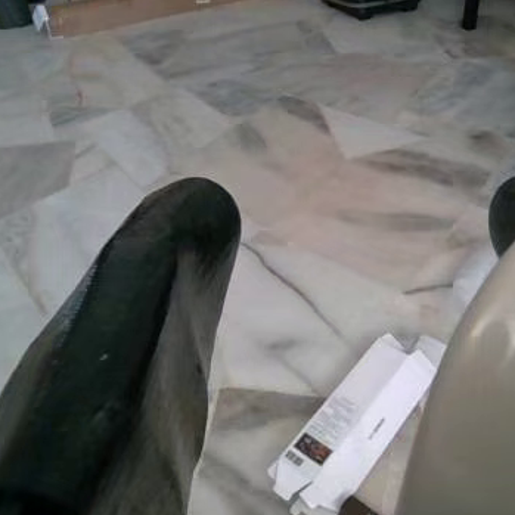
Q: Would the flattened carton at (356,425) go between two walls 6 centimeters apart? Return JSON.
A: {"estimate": false}
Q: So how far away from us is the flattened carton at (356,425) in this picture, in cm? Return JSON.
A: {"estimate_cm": 83.7}
